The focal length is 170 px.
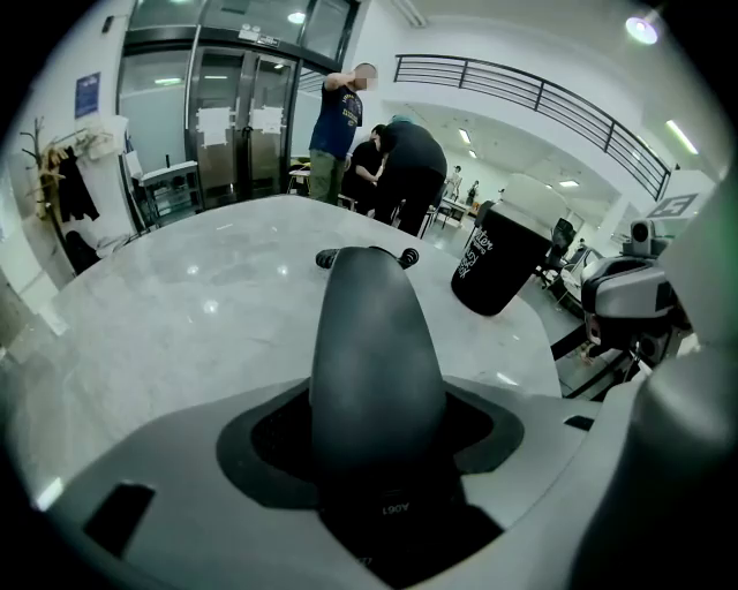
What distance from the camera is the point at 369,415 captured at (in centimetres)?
6.3

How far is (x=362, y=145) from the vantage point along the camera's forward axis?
4.941 ft

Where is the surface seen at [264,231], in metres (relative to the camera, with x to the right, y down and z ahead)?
(-0.177, -0.107, 0.257)

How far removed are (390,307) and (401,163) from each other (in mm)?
1105

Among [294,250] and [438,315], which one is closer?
[438,315]

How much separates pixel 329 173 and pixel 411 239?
4.436ft

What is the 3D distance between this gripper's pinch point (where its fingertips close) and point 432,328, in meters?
0.086

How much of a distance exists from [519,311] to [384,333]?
277 mm

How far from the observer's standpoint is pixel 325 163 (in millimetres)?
1190

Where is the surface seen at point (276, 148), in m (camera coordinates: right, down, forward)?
(-1.561, -2.448, 2.186)

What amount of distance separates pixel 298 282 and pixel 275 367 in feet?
0.317

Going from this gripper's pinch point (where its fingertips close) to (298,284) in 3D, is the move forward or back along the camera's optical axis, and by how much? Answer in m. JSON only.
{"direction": "forward", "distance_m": 0.072}

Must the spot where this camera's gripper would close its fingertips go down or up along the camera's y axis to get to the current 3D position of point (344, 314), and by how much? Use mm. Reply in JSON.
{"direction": "up", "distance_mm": 43}

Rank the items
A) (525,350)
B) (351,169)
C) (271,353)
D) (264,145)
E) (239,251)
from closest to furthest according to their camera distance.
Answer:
(271,353), (525,350), (239,251), (351,169), (264,145)

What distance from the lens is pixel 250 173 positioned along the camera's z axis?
2.129 m

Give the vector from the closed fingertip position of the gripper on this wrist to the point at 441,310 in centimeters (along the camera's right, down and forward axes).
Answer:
(7.6, -3.4, 8.6)

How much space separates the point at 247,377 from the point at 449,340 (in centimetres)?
17.9

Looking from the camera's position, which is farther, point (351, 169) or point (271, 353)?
point (351, 169)

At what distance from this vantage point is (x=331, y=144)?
1.101 metres

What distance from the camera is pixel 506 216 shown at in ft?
0.452

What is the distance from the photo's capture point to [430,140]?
0.867 metres

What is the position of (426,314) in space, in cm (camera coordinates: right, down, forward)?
(6.2, 2.2, 18.7)

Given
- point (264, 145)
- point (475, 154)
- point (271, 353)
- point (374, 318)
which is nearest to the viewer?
point (374, 318)

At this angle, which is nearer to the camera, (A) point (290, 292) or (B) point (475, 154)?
(A) point (290, 292)

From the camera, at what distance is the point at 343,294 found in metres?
0.097

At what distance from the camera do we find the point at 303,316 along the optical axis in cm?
15.2

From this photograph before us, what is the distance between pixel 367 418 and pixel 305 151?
13.096ft
